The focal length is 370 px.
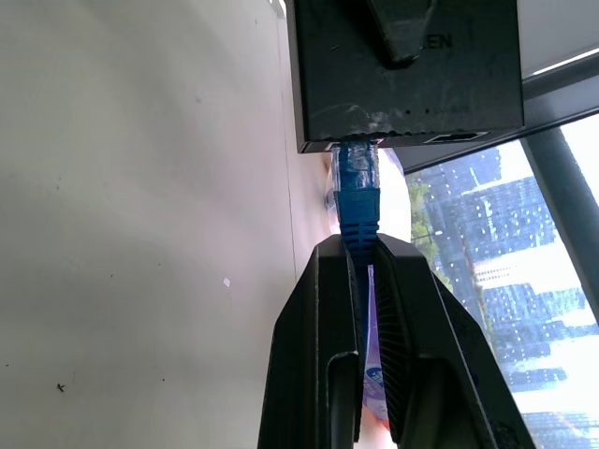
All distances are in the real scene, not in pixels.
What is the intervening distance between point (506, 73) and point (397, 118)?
2.6 cm

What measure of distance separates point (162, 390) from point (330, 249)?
10.3 cm

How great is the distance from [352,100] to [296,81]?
0.50 inches

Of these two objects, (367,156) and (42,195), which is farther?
(42,195)

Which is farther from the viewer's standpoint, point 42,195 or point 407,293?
point 42,195

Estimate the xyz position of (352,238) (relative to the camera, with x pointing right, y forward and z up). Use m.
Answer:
(0.014, 0.088, -0.003)

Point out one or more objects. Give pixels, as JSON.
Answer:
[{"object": "limp blue Ethernet cable", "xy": [358, 195]}]

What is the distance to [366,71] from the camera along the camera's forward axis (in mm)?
75

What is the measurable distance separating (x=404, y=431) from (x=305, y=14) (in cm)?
8.2

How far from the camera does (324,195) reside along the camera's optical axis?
445mm

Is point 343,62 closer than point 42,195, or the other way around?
point 343,62

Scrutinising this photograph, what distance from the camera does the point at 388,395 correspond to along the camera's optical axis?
0.07 m

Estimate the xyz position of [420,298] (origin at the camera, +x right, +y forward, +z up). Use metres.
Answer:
(0.023, 0.066, -0.013)

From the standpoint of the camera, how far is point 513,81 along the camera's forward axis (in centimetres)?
7.9

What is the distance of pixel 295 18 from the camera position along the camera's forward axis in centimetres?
7.3

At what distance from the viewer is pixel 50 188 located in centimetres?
13.2

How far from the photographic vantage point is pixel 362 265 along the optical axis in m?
0.09

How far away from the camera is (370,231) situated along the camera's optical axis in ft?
0.29
